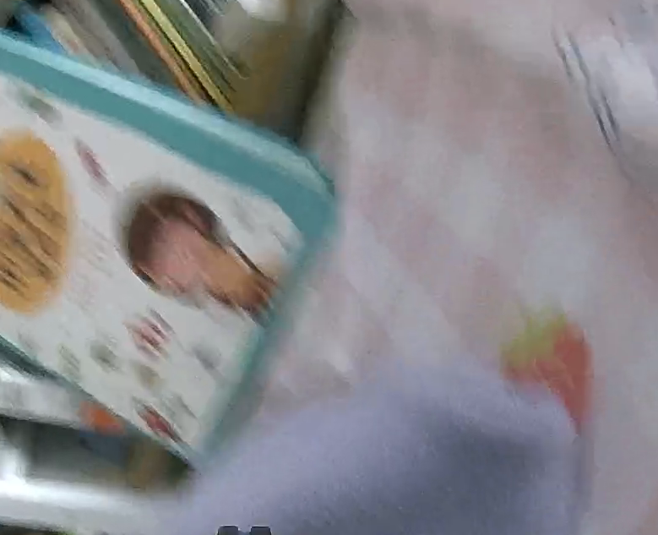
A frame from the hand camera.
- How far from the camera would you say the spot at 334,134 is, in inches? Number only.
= 14
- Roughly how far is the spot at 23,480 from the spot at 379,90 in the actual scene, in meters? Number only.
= 0.44
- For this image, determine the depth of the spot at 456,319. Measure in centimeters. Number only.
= 21
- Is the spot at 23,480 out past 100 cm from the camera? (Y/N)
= N
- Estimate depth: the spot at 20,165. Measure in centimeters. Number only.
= 37
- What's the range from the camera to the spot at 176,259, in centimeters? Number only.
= 36
